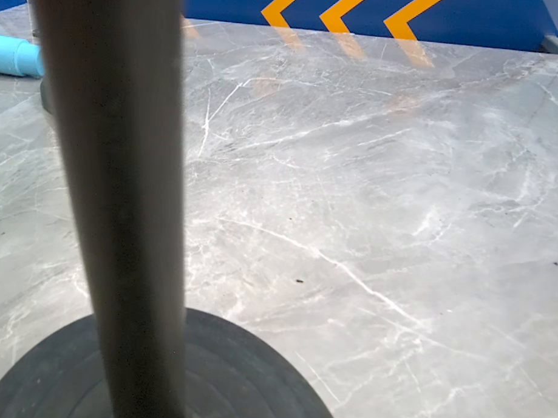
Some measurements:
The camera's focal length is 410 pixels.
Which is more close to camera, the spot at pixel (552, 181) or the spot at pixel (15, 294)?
When the spot at pixel (552, 181) and the spot at pixel (15, 294) are compared by distance to the camera, the closer is the spot at pixel (15, 294).
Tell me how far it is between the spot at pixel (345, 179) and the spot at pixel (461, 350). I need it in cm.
The real-world distance between the spot at pixel (345, 179) and the spot at pixel (461, 350) is approximately 11.6 cm.
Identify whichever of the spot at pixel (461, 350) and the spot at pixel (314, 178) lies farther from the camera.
Measured from the camera, the farther of the spot at pixel (461, 350) and the spot at pixel (314, 178) is the spot at pixel (314, 178).
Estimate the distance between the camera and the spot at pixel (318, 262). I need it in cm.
The estimated depth of the spot at pixel (318, 262) from the camera is 20.7 cm.
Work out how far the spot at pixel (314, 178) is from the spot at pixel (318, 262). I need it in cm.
The real-world distance between the spot at pixel (314, 178) and the spot at pixel (318, 262) is approximately 7.4 cm.
